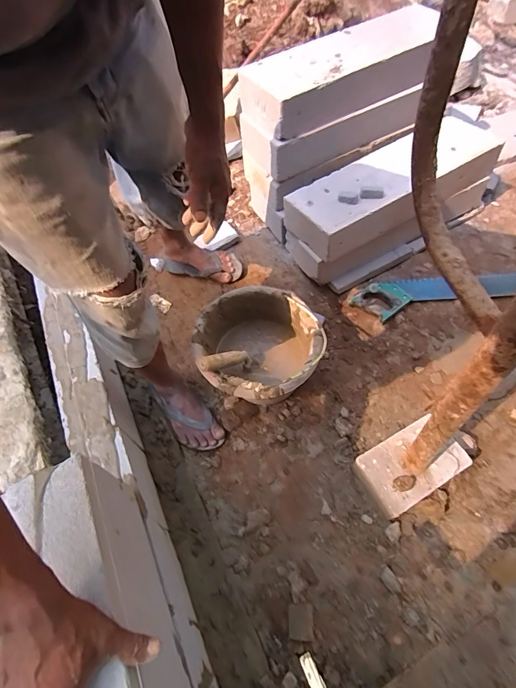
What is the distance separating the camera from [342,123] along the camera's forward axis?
101.9cm

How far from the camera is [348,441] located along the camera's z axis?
0.909 metres

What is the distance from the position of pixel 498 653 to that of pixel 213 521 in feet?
1.933

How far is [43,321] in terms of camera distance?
943mm

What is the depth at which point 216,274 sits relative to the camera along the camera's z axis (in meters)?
1.164

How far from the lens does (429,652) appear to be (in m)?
0.680

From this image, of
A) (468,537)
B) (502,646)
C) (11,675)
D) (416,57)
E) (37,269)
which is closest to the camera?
(11,675)

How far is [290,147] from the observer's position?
0.986m

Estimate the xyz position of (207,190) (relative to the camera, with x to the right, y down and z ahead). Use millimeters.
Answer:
(-67, -204, 493)

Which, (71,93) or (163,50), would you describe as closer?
(71,93)

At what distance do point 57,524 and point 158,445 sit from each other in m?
0.467

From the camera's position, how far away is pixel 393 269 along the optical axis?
3.850 ft

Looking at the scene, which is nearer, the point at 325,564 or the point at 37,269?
the point at 37,269

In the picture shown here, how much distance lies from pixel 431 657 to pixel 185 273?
1.147 meters

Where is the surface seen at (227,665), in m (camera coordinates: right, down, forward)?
(-0.054, 0.580, 0.669)

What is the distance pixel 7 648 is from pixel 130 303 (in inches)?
16.34

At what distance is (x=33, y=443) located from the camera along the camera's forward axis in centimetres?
70.9

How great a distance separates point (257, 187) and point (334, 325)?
0.512 metres

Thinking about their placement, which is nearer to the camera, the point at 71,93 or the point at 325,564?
the point at 71,93

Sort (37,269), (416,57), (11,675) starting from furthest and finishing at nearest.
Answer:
1. (416,57)
2. (37,269)
3. (11,675)

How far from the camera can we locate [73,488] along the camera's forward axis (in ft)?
1.567

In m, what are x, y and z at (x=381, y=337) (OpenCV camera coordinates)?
(0.351, -0.018, 1.054)
